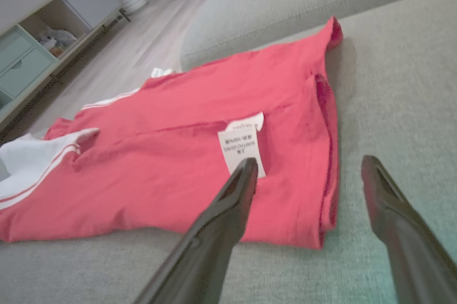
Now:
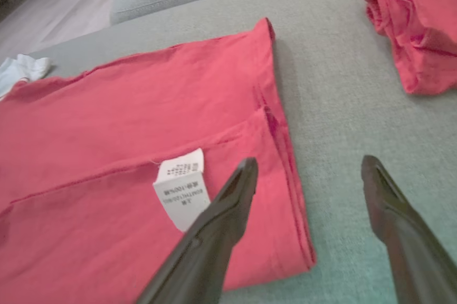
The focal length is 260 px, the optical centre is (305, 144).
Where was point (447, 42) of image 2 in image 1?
out of view
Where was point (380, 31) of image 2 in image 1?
out of view
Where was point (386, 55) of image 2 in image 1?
out of view
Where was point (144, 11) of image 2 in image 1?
[212, 52]
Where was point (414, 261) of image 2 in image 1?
on the gripper
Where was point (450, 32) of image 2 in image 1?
out of view
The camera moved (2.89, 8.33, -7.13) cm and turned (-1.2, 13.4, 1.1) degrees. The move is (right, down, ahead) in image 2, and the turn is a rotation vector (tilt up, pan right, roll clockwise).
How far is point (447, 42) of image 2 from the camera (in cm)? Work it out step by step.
Same point in image 1: out of view, so can't triangulate
Depth by eye: about 16.9 cm
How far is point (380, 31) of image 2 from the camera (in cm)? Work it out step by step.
Same point in image 1: out of view, so can't triangulate
Depth by eye: about 20.8 cm
